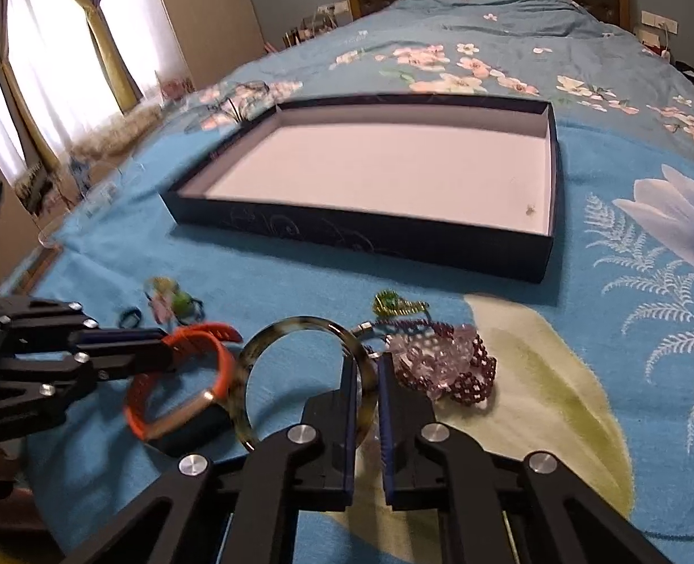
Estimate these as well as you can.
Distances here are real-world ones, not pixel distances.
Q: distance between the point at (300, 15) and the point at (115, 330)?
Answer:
Approx. 287.3 cm.
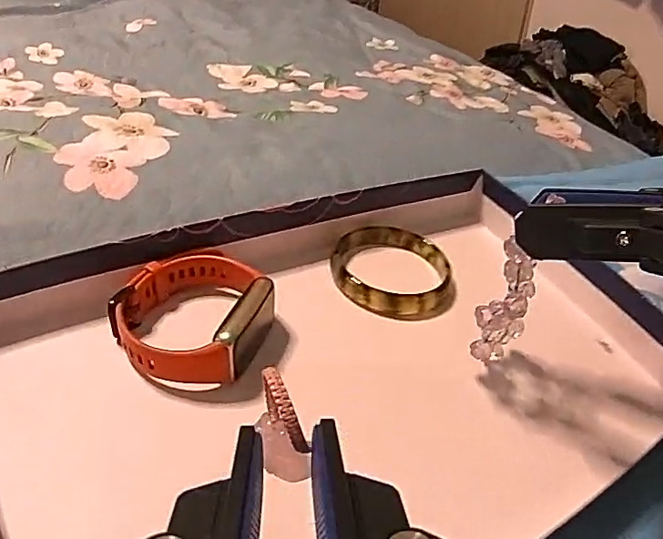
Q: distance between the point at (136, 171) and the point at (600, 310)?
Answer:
Approx. 36.5 cm.
